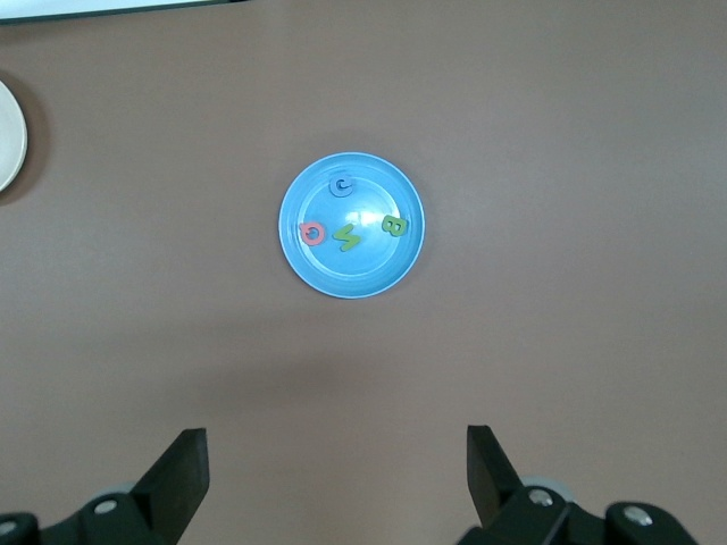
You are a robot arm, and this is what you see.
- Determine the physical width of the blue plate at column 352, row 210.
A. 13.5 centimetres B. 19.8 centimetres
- B
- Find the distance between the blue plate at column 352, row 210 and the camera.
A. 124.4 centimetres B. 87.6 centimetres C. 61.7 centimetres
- C
